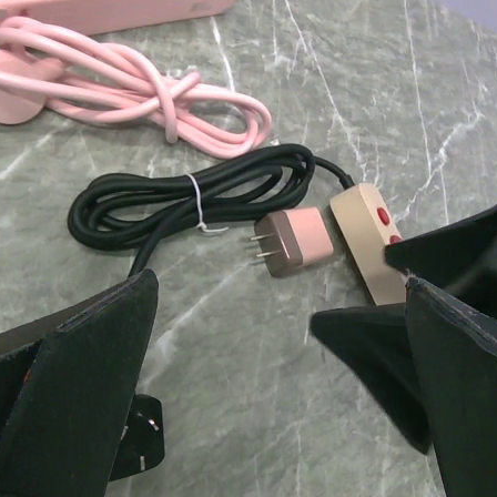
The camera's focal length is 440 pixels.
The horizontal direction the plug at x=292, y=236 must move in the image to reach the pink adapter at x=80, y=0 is left.
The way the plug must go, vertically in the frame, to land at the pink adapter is up.
